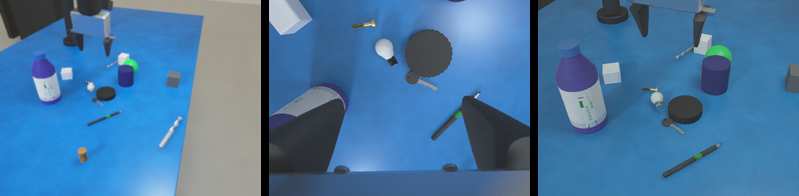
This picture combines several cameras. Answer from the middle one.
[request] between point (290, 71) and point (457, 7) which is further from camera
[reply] Probably point (290, 71).
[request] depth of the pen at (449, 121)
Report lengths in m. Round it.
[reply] I'd say 0.27 meters.
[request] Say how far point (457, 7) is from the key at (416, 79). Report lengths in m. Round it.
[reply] My estimate is 0.11 meters.
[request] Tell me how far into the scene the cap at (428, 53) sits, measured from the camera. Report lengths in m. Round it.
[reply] Close to 0.23 meters.
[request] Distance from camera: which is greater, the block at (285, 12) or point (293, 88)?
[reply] It's point (293, 88).
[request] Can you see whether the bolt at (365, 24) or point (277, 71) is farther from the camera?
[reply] That's point (277, 71).
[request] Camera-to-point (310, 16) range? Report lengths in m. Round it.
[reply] Somewhere near 0.24 meters.
